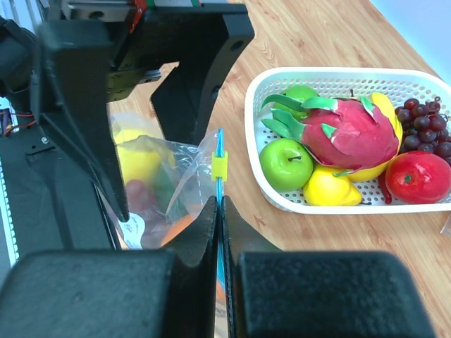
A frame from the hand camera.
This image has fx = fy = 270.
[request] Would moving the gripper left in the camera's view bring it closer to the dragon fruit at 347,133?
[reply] no
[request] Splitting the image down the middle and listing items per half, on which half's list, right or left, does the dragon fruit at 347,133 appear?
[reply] right
